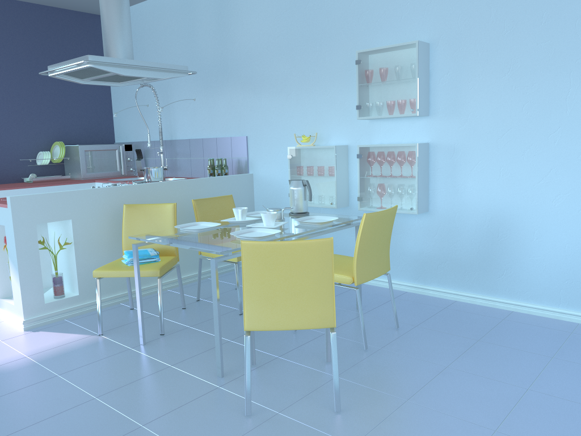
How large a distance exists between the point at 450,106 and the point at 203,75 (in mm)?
2391

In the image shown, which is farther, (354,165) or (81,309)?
(354,165)

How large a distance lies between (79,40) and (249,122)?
241cm

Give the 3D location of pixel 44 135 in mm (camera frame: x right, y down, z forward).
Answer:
(-2514, -838, 5142)

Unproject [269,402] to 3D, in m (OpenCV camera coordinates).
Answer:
(-0.09, 0.76, 2.07)

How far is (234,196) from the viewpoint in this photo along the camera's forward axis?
13.8 ft

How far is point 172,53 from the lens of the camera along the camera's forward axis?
4.85 meters

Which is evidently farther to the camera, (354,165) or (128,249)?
(354,165)

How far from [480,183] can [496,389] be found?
1.38m

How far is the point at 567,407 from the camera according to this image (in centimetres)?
195

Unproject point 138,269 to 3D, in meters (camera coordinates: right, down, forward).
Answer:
(-0.80, 0.27, 2.65)

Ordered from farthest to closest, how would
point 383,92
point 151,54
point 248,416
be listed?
point 151,54 → point 383,92 → point 248,416

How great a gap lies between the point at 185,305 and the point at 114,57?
72.1 inches

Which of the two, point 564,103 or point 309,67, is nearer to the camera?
point 564,103

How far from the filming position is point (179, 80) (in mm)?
4839

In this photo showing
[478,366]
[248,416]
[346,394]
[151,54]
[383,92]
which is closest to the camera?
[248,416]

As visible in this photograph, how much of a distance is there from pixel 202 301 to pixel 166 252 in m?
0.48

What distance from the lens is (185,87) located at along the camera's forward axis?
480cm

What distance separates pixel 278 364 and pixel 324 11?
254 centimetres

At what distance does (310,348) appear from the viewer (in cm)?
260

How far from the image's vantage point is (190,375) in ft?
7.66

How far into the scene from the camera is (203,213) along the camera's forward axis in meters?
3.39

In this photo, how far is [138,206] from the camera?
10.5 feet
